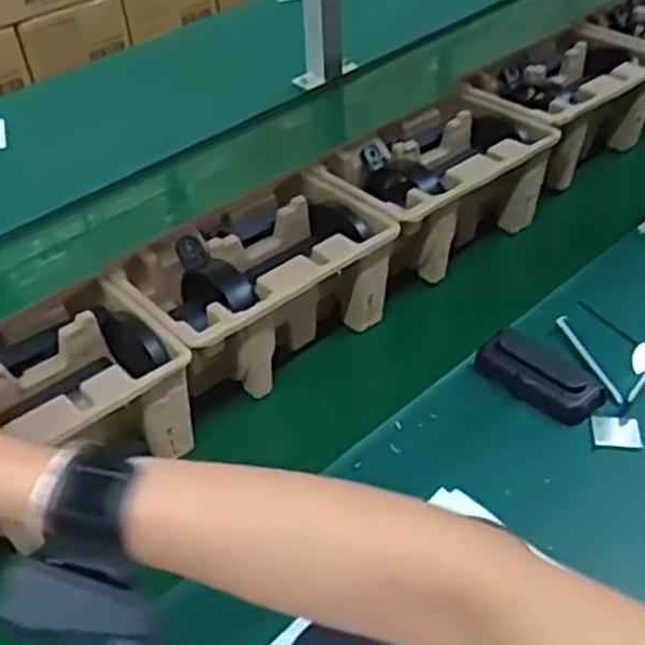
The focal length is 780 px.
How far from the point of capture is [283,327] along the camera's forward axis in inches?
27.77

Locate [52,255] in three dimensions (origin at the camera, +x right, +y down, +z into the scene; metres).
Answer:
(-0.705, -0.174, 2.031)

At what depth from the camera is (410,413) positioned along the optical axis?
64.6cm

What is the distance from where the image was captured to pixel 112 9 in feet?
6.023

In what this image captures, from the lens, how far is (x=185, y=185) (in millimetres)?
2142

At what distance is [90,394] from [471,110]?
20.69 inches

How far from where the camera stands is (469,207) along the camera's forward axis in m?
0.828

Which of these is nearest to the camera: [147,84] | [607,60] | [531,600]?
[531,600]

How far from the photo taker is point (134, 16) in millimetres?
1872

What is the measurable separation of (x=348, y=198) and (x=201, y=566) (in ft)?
1.490

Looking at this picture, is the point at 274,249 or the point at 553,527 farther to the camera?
the point at 274,249

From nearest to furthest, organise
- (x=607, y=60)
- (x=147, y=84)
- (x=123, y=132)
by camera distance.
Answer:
(x=607, y=60)
(x=123, y=132)
(x=147, y=84)

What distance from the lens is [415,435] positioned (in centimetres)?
63.6

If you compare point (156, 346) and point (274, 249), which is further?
point (274, 249)

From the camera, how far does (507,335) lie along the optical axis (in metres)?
0.680

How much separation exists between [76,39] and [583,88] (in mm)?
1315

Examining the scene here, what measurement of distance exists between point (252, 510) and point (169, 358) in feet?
0.892

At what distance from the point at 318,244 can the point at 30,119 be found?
0.662 metres

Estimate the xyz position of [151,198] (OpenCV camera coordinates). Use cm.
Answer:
(-46.0, -33.0, 209.8)

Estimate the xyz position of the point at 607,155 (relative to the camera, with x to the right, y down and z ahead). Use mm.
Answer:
(353, -205, 978)

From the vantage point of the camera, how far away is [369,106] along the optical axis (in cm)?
154.0

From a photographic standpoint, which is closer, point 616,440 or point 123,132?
point 616,440

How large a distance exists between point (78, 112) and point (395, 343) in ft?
2.118
